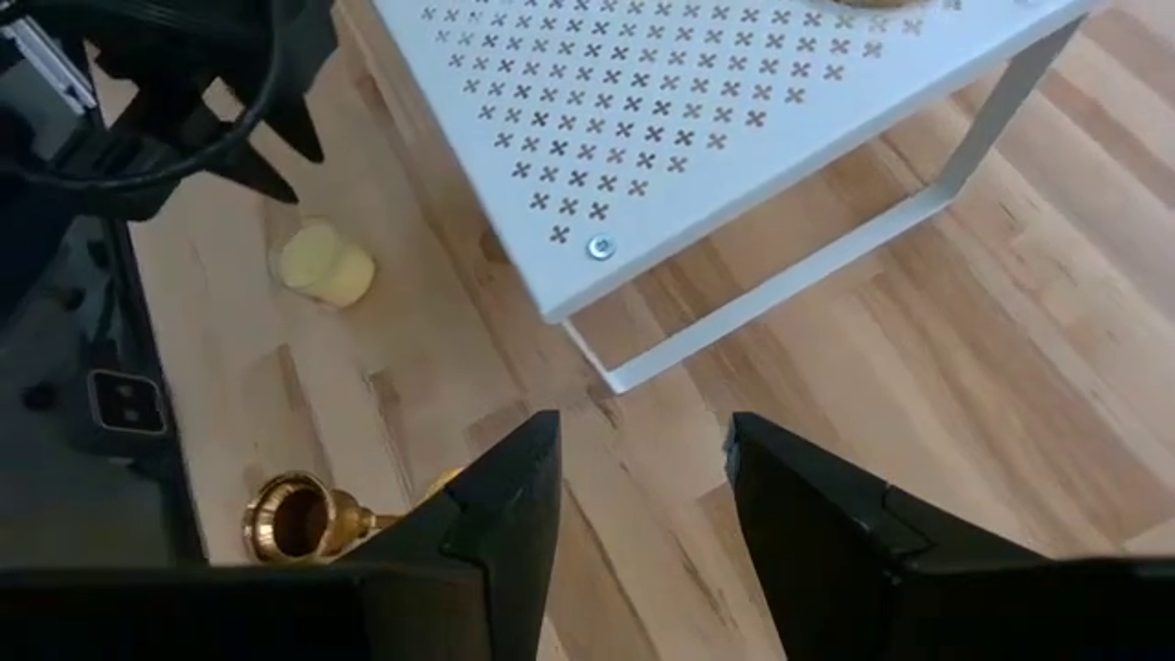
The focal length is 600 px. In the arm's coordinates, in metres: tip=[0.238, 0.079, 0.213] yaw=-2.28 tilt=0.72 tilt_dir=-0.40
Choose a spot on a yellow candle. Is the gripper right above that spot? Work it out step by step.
Yellow candle: pixel (324, 265)
Spot straight below the gripper: (726, 496)
Gap right in the picture ≈ -0.233 m
Gap up in the picture ≈ 0.138 m
Picture right, in the arm's axes = (cos(yaw), sin(yaw)) = (cos(-2.28), sin(-2.28)) = (-0.651, -0.759)
Picture up, in the arm's axes = (-sin(yaw), cos(yaw)) = (0.759, -0.651)
Move = gap right × picture right + gap up × picture up = -0.233 × (-0.651, -0.759) + 0.138 × (0.759, -0.651) = (0.256, 0.087) m
Goal = tip + move = (0.238, 0.079) + (0.256, 0.087) = (0.494, 0.166) m
Length of the move = √(0.256² + 0.087²) = 0.270 m
Lined up (within 0.02 m)? 0.270 ≥ 0.02, so no
